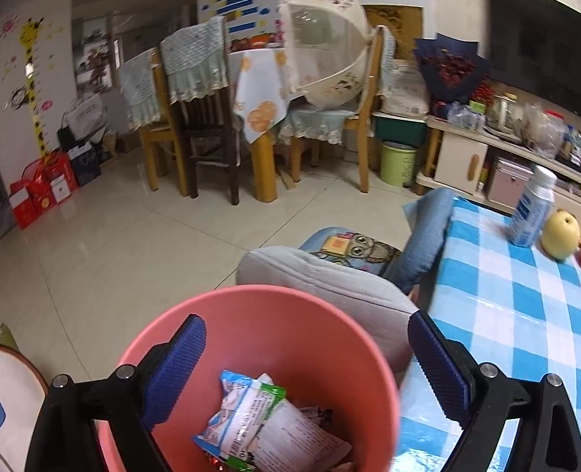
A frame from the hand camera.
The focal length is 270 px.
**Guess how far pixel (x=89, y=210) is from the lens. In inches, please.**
62.0 inches

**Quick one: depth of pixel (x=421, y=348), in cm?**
8.9 centimetres

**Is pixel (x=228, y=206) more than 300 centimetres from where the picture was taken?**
nope

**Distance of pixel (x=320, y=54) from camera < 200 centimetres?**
yep

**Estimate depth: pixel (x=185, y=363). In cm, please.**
8.8 centimetres

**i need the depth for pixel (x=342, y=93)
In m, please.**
1.116 metres

